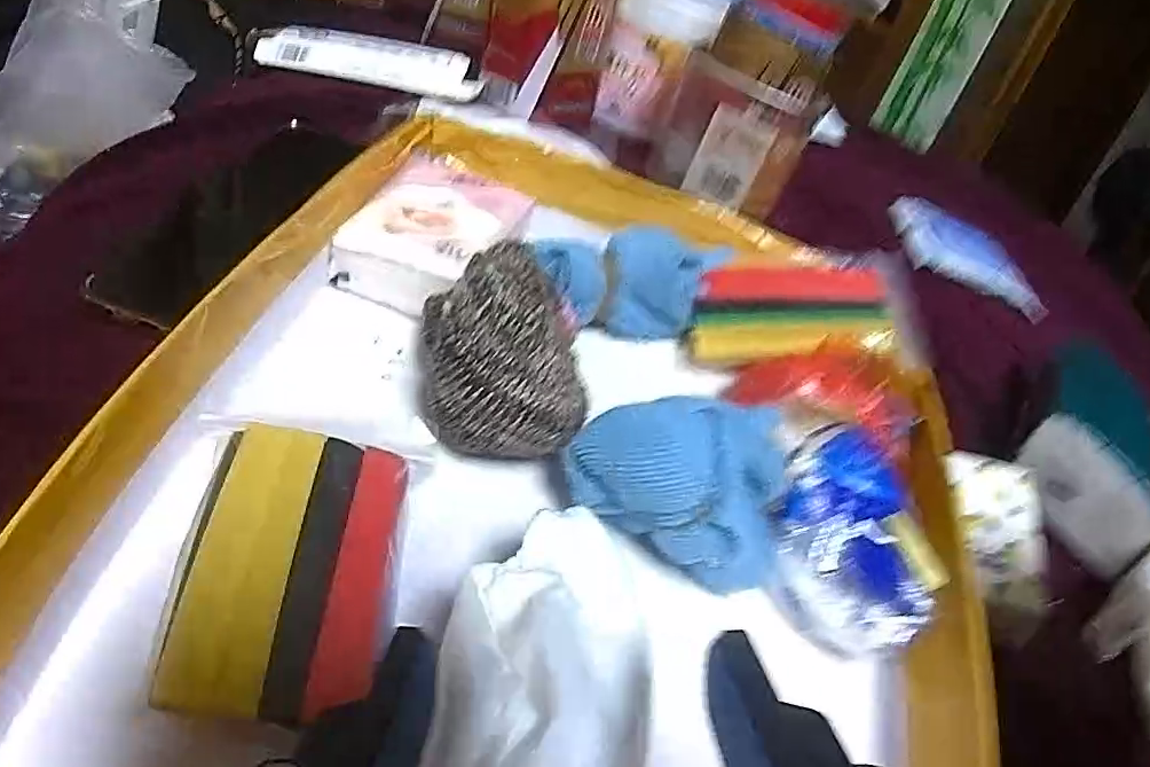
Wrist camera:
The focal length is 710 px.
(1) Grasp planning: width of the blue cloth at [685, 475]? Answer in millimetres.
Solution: Around 61 millimetres
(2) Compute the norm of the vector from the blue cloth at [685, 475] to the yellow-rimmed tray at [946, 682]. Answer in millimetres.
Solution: Around 100 millimetres
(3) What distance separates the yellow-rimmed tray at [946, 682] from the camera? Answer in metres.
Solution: Around 0.177 metres
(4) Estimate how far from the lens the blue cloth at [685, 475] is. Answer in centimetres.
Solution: Around 18.6 centimetres
